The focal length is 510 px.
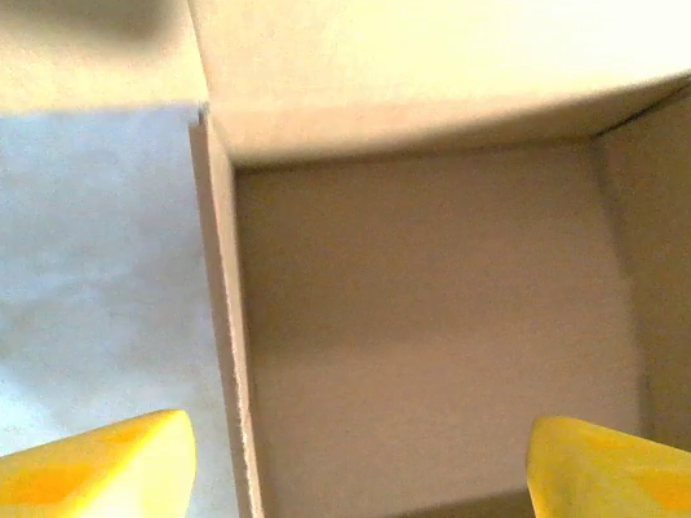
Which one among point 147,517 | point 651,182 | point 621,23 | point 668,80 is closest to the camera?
point 147,517

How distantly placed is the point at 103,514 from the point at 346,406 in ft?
0.378

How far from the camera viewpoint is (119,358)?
16.5cm

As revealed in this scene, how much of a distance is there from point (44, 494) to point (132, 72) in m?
0.083

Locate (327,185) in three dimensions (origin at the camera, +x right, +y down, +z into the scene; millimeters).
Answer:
(-6, -26, 180)

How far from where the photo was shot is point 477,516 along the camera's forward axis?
17.7 cm

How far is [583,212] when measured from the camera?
193mm

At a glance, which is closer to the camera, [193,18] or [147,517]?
[147,517]

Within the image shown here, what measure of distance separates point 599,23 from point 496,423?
131mm

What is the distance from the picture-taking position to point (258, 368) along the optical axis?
6.73 inches

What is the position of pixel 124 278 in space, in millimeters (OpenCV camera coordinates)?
(-72, 6, 168)

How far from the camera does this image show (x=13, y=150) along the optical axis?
0.545ft

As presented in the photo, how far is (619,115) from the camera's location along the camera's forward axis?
17.5 centimetres

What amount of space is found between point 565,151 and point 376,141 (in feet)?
0.261

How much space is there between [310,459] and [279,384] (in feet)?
0.089

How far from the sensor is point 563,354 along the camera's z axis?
186 mm

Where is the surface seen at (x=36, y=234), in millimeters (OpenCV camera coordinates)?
(-100, -8, 165)

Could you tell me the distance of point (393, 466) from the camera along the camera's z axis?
174 mm

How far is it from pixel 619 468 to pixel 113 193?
0.527 ft

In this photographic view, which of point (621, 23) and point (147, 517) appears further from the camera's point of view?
point (621, 23)

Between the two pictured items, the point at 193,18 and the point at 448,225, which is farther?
the point at 448,225

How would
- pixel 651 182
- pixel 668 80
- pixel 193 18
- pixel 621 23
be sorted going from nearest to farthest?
pixel 193 18 → pixel 621 23 → pixel 668 80 → pixel 651 182

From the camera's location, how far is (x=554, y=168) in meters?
0.192
